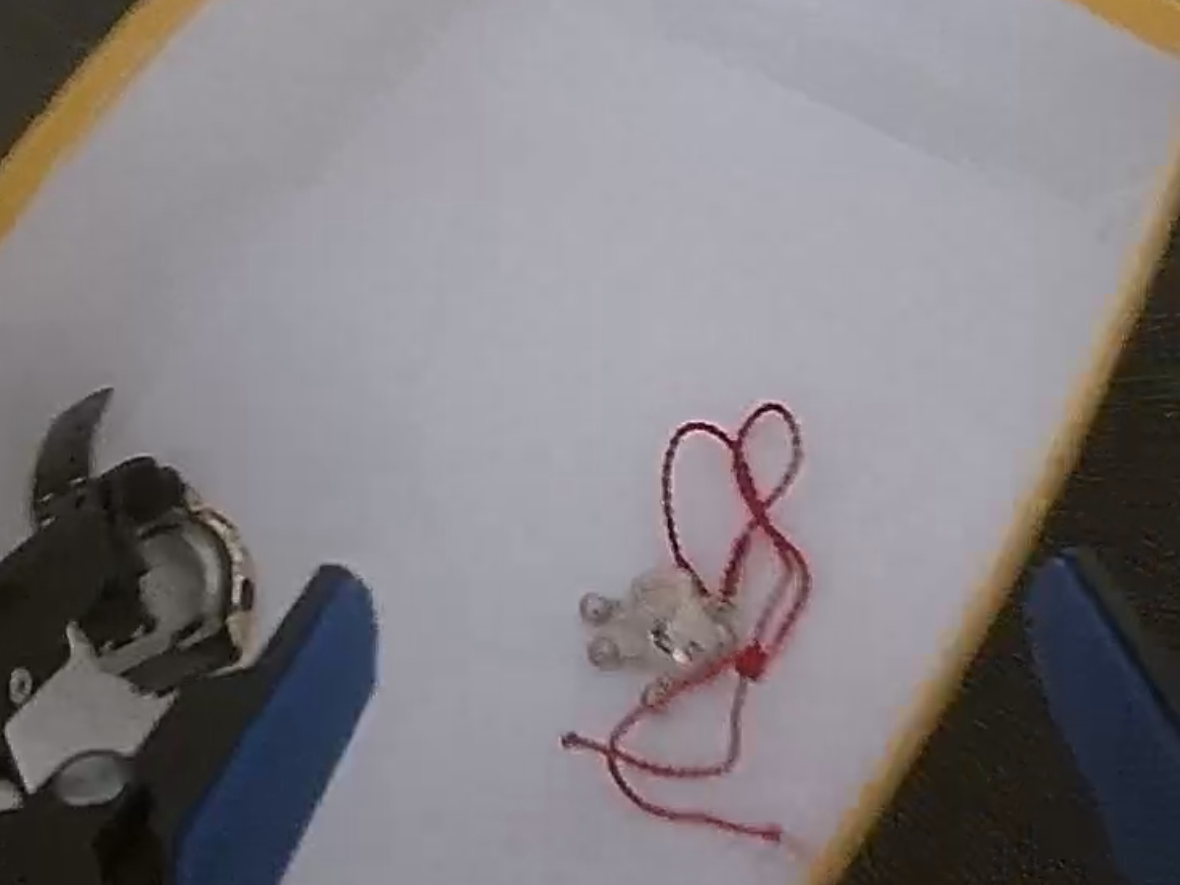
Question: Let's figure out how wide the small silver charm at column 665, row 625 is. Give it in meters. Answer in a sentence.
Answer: I'd estimate 0.026 m.

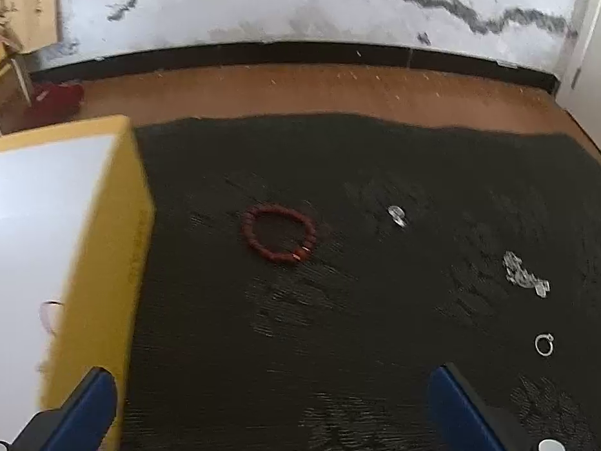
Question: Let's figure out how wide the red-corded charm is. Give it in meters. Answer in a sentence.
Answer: I'd estimate 0.067 m.

